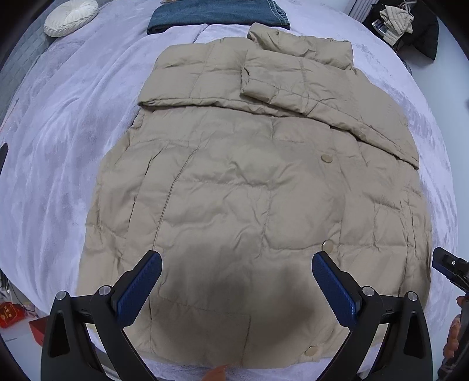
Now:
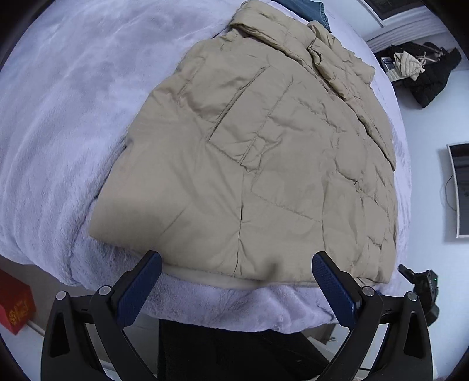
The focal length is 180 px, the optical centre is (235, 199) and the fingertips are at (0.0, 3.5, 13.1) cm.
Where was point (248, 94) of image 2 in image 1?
[137, 205]
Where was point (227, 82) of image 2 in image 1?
[122, 198]
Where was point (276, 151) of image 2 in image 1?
[174, 256]
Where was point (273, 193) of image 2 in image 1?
[178, 295]
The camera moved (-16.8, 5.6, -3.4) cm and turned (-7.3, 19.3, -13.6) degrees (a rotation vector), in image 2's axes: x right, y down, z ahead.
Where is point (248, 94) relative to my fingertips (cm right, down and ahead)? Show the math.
Same point in image 1: (137, 205)
Lens distortion: too large to triangulate
Depth by eye: about 15.8 cm
Right of the camera: about 1.3 cm
Down from the camera: about -10.5 cm
From the fingertips = (right, down, depth) - fingertips = (1.3, -10.5, 15.8) - (0.0, 3.5, 13.1) = (1.3, -14.0, 2.7) cm
If I closed now, would that point be between the fingertips? no
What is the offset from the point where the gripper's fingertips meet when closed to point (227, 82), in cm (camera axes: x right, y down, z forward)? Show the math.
Same point in image 1: (122, 198)
Lens distortion: too large to triangulate
Depth by eye: about 15.0 cm
Right of the camera: about -0.8 cm
Down from the camera: about -11.5 cm
From the fingertips = (right, down, depth) - fingertips = (-0.8, -11.5, 15.0) - (0.0, 3.5, 13.1) = (-0.8, -15.0, 1.9) cm
If I closed now, would that point be between the fingertips? no
